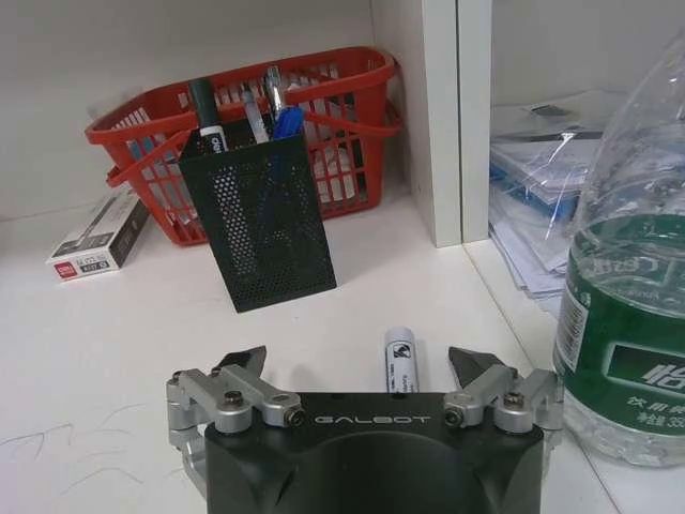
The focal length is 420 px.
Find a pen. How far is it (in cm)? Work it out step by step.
Pixel: (401, 361)
Edges: (385, 361), (415, 359)
Apparent size = √((415 - 385)² + (361 - 359)²) = 30 px
Physical size ≈ 1.5 cm
Depth = focal length × physical size / apparent size = 420 × 1.5 / 30 = 21.0 cm
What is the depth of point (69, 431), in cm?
23.0
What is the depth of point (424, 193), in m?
0.319
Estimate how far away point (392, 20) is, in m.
0.320
